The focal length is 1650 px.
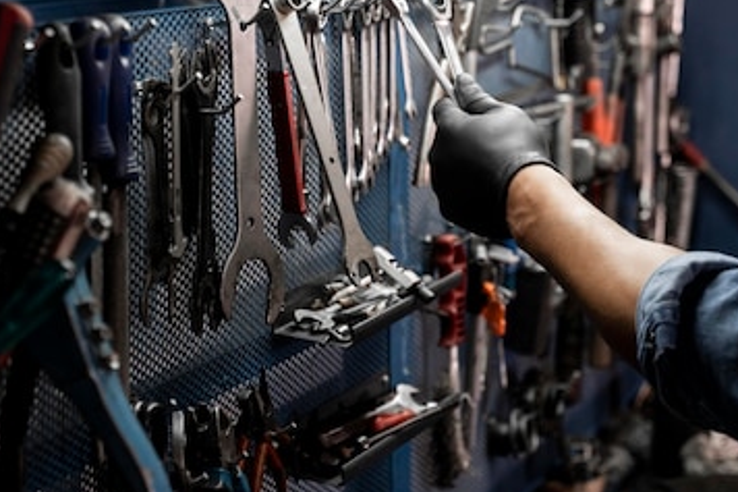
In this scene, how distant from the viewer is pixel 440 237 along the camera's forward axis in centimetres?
296

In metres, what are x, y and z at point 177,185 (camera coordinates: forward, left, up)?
(2.13, 0.25, 0.08)

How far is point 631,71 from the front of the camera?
13.3 ft

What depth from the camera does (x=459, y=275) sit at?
2823 mm

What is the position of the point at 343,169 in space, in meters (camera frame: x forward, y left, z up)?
(2.60, 0.04, 0.12)

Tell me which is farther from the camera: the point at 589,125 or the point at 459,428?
the point at 589,125

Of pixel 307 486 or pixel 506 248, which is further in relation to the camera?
pixel 506 248

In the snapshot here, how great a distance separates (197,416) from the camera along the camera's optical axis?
218cm

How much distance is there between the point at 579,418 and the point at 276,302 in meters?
1.77

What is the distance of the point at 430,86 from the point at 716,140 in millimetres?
1913

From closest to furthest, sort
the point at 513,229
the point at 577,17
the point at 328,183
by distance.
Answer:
the point at 513,229
the point at 328,183
the point at 577,17

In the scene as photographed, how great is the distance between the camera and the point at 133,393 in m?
2.11

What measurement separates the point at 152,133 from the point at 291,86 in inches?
13.9

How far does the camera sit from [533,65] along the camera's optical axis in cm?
348

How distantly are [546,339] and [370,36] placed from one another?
101cm

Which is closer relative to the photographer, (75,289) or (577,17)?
(75,289)

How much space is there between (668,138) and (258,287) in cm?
228

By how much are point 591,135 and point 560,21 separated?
343 mm

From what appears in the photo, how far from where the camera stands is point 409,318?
2.91 meters

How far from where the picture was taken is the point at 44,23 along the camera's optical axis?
6.08 ft

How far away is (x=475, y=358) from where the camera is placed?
321cm

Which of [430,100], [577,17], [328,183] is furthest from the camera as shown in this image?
[577,17]

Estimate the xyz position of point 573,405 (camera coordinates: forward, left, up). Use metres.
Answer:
(3.84, -0.47, -0.37)
